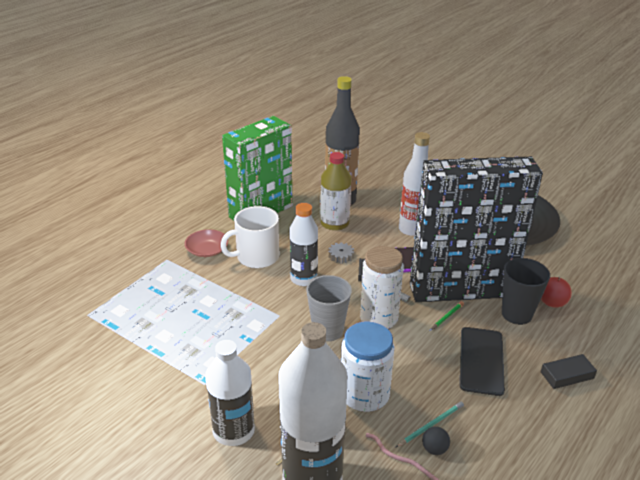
[request] distance from camera to the mug near [255, 242]? Round it.
[reply] 139 centimetres
[request] Tell me which of the jar near [368, 365] and pixel [385, 200] sits nearer to the lens.
[reply] The jar near [368, 365]
[request] What is the depth value of the box near [258, 166]? Round it.
[reply] 148 centimetres
[request] Quick one: depth of pixel [342, 196]? Round it.
[reply] 149 centimetres
[request] Report the depth value at pixel [133, 422]. Round it.
[reply] 111 centimetres
[request] Not the pixel distance, the real one: how far is the jar near [368, 365] from the mug near [255, 242]? Round it.
[reply] 43 centimetres
